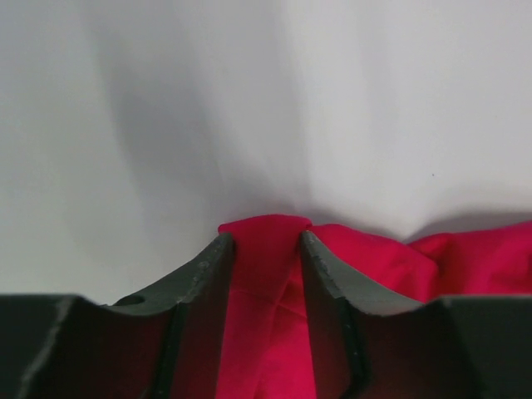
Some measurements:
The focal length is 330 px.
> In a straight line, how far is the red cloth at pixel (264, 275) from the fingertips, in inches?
roughly 0.7 in
